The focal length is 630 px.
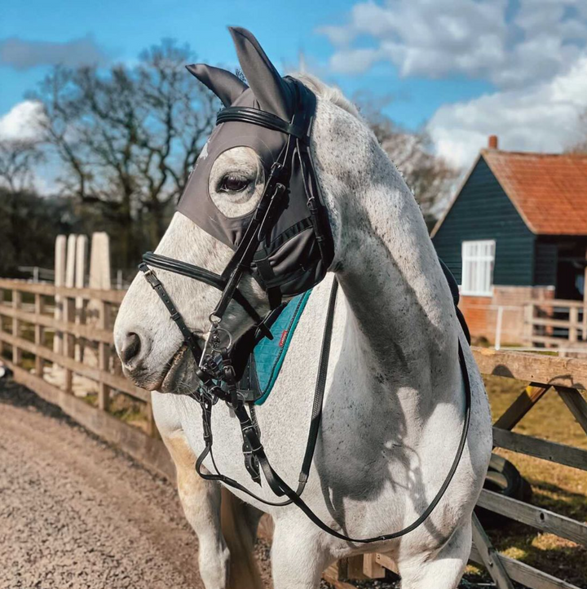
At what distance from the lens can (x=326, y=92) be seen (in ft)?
6.02

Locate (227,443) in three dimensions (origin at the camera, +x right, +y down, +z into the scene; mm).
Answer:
(-259, 586, 2479)

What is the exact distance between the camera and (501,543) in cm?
440

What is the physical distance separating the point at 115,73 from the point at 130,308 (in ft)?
93.4

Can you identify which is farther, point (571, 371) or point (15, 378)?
point (15, 378)

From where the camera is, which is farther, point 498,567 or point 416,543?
point 498,567

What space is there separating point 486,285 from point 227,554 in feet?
63.9

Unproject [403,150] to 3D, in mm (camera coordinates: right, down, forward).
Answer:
(6154, -8017, 35031)

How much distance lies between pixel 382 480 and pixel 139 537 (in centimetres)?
308

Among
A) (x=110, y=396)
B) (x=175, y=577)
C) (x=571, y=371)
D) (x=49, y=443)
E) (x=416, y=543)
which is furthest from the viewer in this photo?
(x=110, y=396)

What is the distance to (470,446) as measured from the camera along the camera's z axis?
2100 millimetres

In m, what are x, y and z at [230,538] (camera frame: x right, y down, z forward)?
(-0.33, 1.27, 3.29)

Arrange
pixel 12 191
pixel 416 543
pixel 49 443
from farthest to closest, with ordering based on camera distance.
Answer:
1. pixel 12 191
2. pixel 49 443
3. pixel 416 543

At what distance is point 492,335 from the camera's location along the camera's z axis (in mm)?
19219

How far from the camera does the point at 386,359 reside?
192cm

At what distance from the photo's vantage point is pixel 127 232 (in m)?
28.2

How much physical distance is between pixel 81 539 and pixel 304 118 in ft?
12.5

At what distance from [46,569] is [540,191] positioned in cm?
1977

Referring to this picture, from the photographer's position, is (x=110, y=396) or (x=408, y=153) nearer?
(x=110, y=396)

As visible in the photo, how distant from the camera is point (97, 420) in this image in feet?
24.3

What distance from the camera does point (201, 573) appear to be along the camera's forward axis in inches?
125

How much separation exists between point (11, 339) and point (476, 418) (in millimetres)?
10105

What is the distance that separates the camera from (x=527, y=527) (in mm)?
4676
